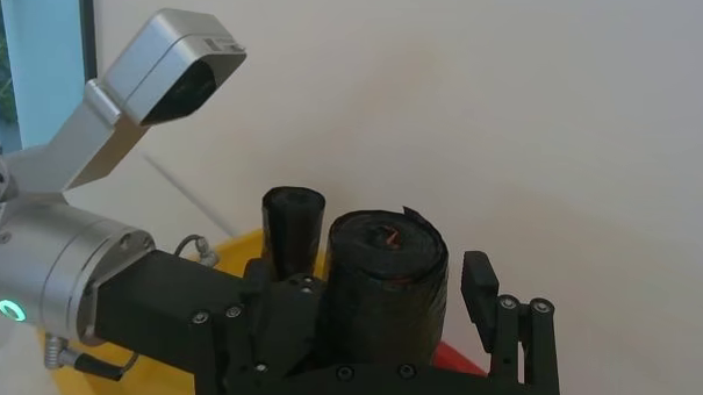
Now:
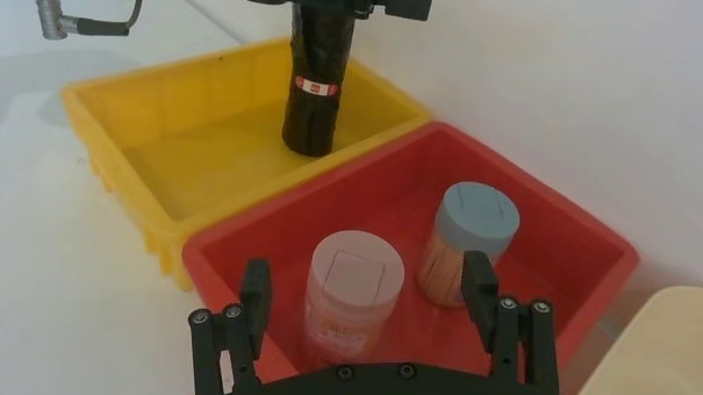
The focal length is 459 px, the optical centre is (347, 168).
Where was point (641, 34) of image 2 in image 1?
[564, 271]
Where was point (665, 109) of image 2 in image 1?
[593, 336]
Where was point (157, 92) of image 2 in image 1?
hidden
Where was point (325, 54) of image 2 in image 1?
[292, 270]
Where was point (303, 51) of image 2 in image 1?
[272, 267]
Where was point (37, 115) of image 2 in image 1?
[7, 324]
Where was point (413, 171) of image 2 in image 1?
hidden
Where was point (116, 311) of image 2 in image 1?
out of view
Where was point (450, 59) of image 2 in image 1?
hidden
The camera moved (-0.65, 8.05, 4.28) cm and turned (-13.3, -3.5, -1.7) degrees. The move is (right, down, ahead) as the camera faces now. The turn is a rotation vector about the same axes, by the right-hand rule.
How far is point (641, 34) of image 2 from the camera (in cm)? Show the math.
Match in image 1: (564, 271)
Lens distortion: small
Corrected for the turn = (564, 271) rotated by (13.3, 3.5, 1.7) degrees = (591, 171)
Parallax in y = 171 - 34 = 137 px
Pixels from centre = 171 - 168 = 3 px
Depth = (focal length * move down - pixels from centre * move ahead) / parallax = (459 * 8.05 - 3 * 4.28) / 137 = (3694.95 - 12.84) / 137 = 3682.11 / 137 = 26.9 cm
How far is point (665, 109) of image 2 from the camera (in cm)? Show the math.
Match in image 1: (593, 336)
Lens distortion: small
Corrected for the turn = (593, 336) rotated by (13.3, 3.5, 1.7) degrees = (611, 234)
Parallax in y = 234 - 109 = 125 px
Pixels from centre = 234 - 168 = 66 px
Depth = (focal length * move down - pixels from centre * move ahead) / parallax = (459 * 8.05 - 66 * 4.28) / 125 = (3694.95 - 282.48) / 125 = 3412.47 / 125 = 27.3 cm
